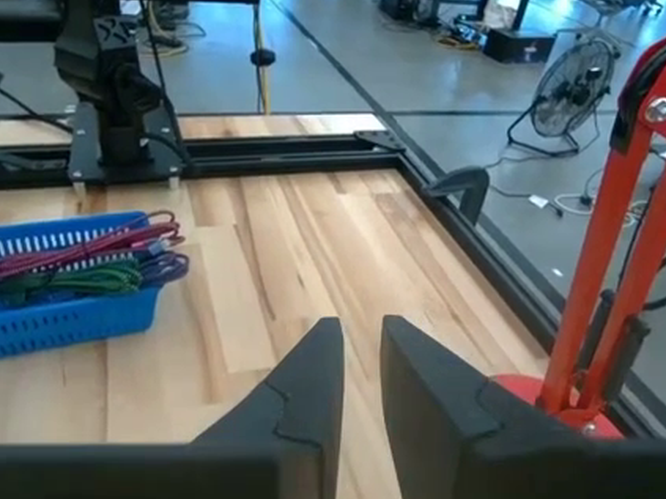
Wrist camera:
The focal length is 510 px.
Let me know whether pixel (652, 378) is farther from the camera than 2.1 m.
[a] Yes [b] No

[b]

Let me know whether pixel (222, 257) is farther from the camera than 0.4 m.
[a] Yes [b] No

[a]

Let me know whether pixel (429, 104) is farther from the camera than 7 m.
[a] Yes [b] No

[b]

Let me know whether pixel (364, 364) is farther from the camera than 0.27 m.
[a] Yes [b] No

[a]

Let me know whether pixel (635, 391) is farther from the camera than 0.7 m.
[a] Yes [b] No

[a]

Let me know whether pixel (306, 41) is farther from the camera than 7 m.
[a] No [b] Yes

[a]

